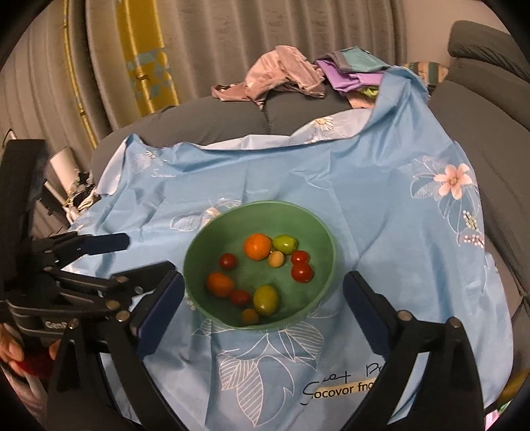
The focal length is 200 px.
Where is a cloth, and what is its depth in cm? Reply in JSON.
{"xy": [304, 376], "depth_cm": 18.7}
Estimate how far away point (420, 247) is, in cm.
30.2
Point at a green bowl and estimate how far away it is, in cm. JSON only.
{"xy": [227, 232], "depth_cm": 34.0}
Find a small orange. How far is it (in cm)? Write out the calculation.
Position in the image: (258, 244)
Edge pixels: (251, 259), (263, 234)
Span in the image = √((263 − 251)² + (259 − 234)²) = 28 px
Actual span ≈ 4.4 cm
Distance from the camera = focal length × actual span ÷ span in the image = 200 × 4.4 ÷ 28 = 31.4 cm
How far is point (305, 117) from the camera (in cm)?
55.1
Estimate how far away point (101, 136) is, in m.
0.83
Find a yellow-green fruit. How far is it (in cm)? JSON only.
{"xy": [265, 295], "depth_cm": 25.5}
